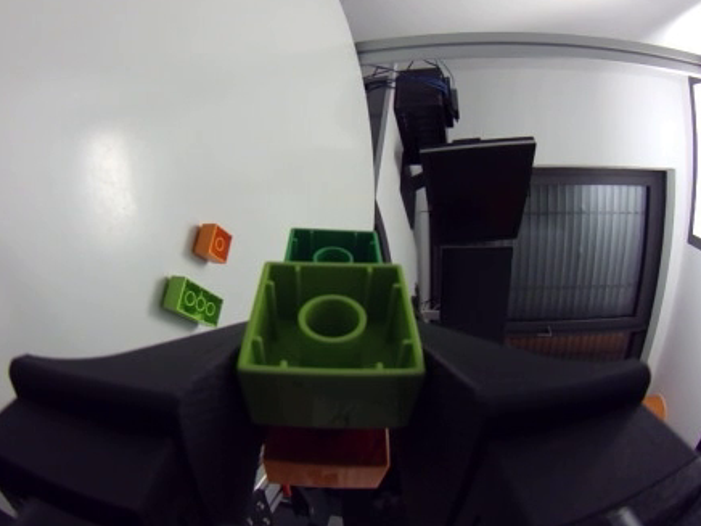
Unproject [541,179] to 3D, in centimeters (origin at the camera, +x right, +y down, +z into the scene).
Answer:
(127.3, -52.0, 214.4)

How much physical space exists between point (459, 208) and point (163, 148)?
139.5cm

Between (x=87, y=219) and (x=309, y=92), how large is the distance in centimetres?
47.5

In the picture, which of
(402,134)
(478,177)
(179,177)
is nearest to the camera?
(179,177)

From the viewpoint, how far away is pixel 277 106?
48.3cm

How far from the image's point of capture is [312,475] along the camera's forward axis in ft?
0.304

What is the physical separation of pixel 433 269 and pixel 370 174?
129.6 cm

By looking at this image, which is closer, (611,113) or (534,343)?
(611,113)

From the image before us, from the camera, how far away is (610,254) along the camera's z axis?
7.282 feet

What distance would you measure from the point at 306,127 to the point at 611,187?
2.466 meters

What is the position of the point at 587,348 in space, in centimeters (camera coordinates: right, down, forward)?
(187.7, 71.8, 240.2)

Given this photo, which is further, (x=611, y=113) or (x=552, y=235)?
(x=552, y=235)

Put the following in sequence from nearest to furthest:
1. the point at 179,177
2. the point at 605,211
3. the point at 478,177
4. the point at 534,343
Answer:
the point at 179,177
the point at 478,177
the point at 605,211
the point at 534,343

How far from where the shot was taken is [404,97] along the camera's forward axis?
1.295 m

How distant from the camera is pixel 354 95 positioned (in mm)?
839

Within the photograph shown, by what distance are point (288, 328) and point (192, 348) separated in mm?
31

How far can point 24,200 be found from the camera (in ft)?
0.539

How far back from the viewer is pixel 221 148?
0.372 meters

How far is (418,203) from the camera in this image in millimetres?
1917

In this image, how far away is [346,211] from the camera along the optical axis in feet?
2.592

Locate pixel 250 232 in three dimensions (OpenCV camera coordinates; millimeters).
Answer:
(-124, -37, 439)

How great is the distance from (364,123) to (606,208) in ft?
7.152

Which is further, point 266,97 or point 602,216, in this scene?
point 602,216
